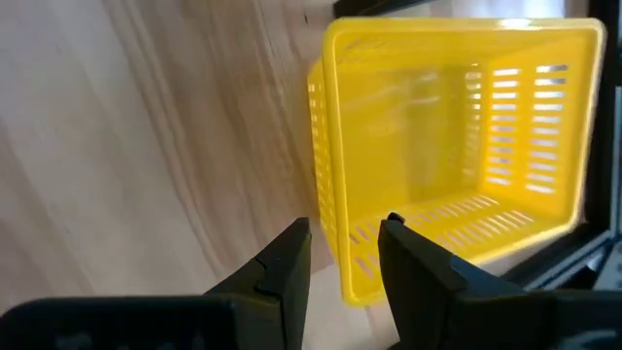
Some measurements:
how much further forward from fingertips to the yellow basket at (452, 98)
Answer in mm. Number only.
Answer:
110
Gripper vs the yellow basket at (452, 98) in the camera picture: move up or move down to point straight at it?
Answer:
up
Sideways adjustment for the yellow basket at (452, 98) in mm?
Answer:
right by 76
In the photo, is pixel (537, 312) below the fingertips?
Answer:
yes
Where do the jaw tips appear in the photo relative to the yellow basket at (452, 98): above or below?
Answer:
below
